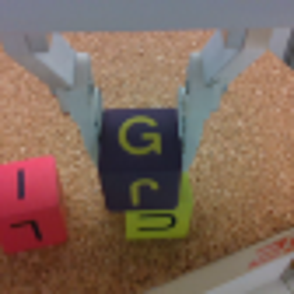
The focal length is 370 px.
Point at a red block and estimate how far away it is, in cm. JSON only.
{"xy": [33, 215], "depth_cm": 18.2}
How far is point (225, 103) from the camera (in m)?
0.29
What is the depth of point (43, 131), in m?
0.27
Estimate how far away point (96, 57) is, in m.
0.33
